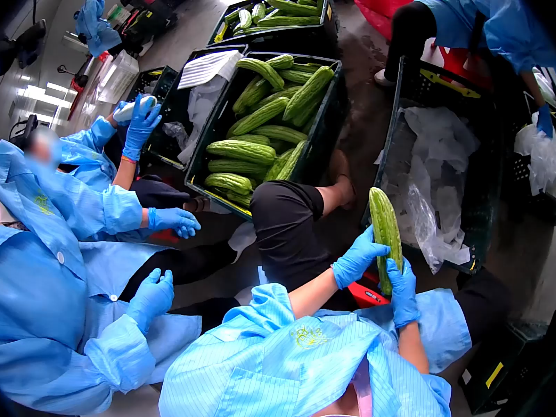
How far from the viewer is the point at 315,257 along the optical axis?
455 mm

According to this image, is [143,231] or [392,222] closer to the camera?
[392,222]

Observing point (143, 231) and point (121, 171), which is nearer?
point (121, 171)

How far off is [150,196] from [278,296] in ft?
1.70

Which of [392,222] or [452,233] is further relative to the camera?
[452,233]

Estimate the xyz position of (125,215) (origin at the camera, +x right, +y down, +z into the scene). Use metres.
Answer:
(-0.383, 0.017, 0.442)

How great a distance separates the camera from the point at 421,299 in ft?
1.36

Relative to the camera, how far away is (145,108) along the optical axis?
493 millimetres

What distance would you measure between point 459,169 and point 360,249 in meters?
0.64

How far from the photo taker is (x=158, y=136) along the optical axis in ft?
3.16

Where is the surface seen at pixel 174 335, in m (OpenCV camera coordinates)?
(-0.296, 0.364, 0.481)

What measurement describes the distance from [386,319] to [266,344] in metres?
0.35

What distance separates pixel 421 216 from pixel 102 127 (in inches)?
46.83

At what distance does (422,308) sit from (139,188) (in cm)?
86.6

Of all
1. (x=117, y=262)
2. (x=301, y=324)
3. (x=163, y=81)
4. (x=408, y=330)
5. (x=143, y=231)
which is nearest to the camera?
(x=301, y=324)

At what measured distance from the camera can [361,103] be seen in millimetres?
833

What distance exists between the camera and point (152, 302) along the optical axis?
0.33 metres

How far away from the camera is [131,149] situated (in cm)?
53.0

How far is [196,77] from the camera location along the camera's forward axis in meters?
0.79

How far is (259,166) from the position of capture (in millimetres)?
722

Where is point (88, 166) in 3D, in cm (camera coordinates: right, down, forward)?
(-71.2, -16.0, 56.0)

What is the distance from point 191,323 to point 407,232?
77.2 cm

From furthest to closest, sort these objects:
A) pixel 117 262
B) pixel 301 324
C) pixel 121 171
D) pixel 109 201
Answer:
pixel 121 171 → pixel 117 262 → pixel 109 201 → pixel 301 324
